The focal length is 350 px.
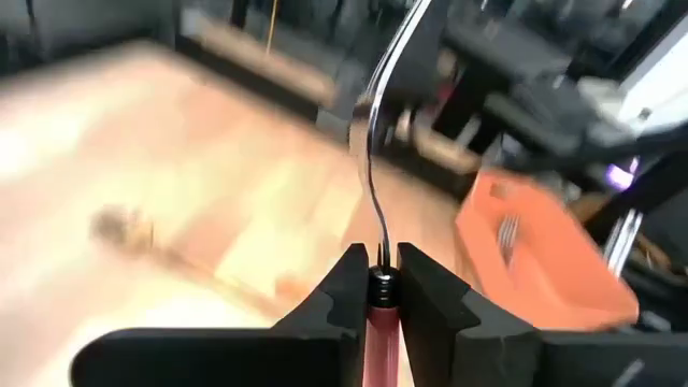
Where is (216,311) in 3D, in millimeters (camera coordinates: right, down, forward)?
(-103, 90, 274)

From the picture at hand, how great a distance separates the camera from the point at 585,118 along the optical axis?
2.835 feet

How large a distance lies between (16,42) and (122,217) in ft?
0.840

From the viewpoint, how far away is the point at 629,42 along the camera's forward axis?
297.6 centimetres

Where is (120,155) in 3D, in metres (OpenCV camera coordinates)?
(-0.227, -0.042, 0.347)

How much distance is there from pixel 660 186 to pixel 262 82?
0.572 m

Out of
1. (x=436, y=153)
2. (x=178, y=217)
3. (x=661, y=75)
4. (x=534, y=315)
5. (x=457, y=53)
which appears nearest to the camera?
(x=178, y=217)

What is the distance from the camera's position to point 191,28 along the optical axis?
564 mm

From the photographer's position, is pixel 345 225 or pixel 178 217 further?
pixel 345 225

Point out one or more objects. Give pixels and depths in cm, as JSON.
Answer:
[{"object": "pink-handled fork", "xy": [382, 339], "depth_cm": 9.3}]

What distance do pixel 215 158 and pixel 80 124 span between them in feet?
0.444

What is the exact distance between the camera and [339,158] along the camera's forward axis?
1.598 feet

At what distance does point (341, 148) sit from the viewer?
1.663 ft

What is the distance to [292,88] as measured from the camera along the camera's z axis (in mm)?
560

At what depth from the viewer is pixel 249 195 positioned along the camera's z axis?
14.79 inches

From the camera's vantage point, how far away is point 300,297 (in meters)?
0.311

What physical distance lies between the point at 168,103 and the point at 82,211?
0.190 meters

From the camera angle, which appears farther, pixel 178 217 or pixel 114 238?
pixel 178 217
